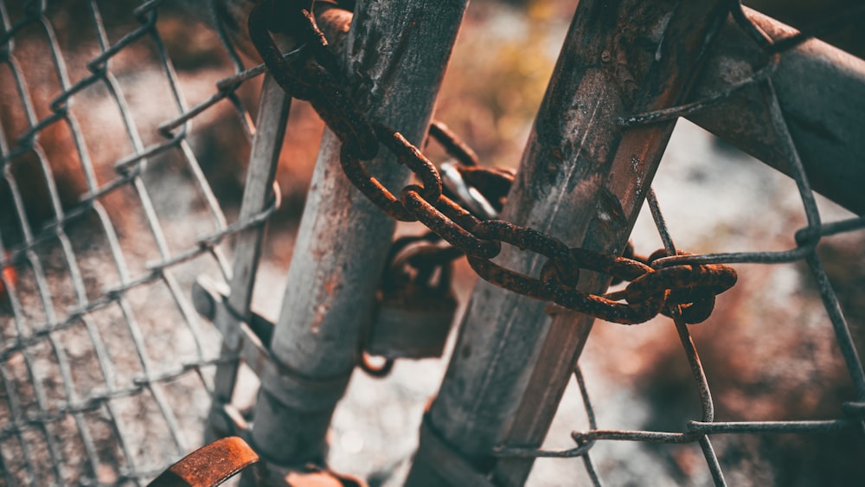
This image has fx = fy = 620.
breadth of the padlock @ x=413, y=313:
4.4 cm
